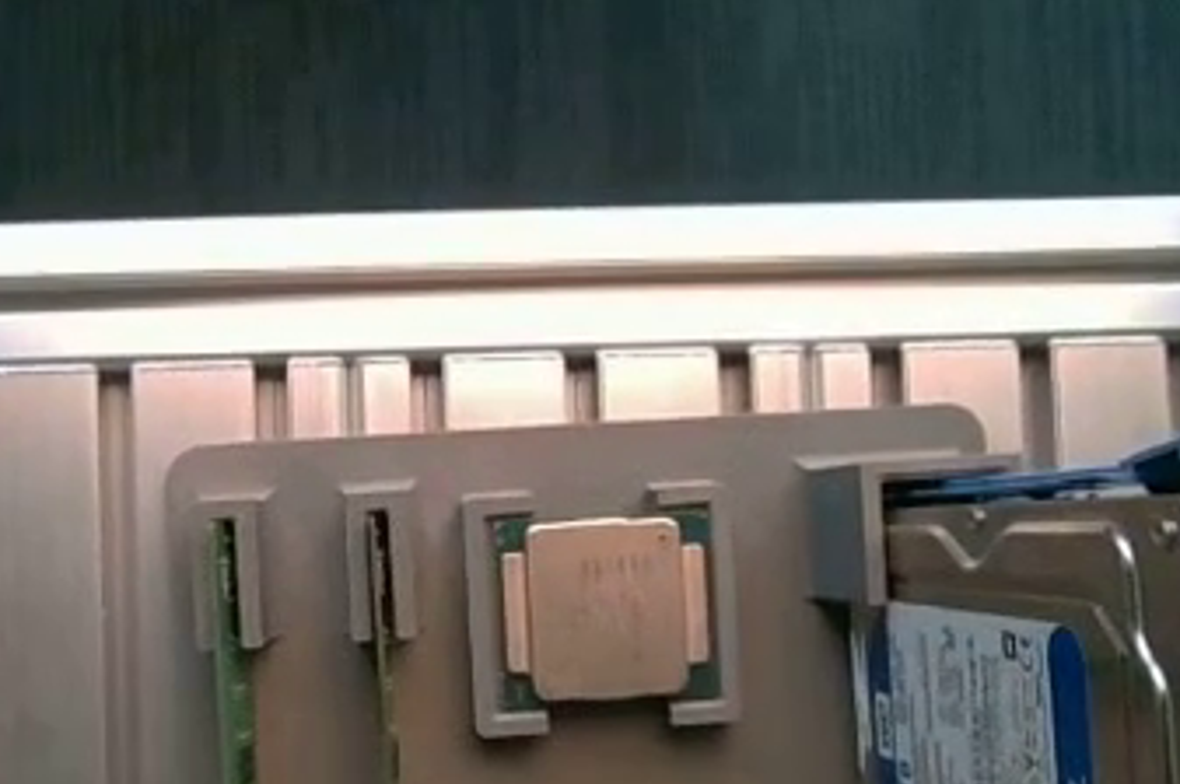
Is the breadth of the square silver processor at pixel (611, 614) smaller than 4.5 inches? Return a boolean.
true

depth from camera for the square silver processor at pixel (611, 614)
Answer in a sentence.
The camera sees the square silver processor at pixel (611, 614) at a depth of 13.1 inches.

